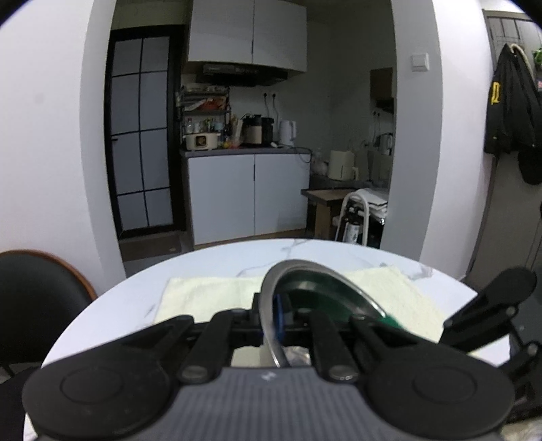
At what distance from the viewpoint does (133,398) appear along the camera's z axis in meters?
0.044

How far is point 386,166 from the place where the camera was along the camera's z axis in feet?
7.010

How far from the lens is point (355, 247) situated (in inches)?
17.34

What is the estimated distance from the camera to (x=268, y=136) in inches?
80.20

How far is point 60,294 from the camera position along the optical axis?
0.336m

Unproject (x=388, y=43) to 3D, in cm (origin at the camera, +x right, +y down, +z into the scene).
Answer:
(109.0, -176.9, 154.6)

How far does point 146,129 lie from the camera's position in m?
1.850

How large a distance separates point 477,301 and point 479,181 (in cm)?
153.9

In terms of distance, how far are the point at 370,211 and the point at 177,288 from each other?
1085mm

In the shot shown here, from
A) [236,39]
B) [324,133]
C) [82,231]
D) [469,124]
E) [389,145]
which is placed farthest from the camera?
[324,133]

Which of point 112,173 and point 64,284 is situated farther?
point 112,173

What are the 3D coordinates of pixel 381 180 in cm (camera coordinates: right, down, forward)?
(108.6, -56.7, 217.7)

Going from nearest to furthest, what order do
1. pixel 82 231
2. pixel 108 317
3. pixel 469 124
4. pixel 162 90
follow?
pixel 108 317 < pixel 82 231 < pixel 469 124 < pixel 162 90

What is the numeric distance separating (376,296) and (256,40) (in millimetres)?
2031

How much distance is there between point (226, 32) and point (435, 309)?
206.3 cm

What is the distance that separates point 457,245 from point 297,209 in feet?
4.317

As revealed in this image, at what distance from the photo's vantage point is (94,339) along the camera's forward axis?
0.206 meters

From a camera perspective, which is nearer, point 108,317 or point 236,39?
point 108,317

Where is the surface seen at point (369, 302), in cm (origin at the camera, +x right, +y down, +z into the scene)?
(8.1, 5.0, 18.5)

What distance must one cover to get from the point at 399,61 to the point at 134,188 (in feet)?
7.224

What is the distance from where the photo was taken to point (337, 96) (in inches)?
88.58

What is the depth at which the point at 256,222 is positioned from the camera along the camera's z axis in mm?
2015

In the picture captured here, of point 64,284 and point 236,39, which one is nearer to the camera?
point 64,284
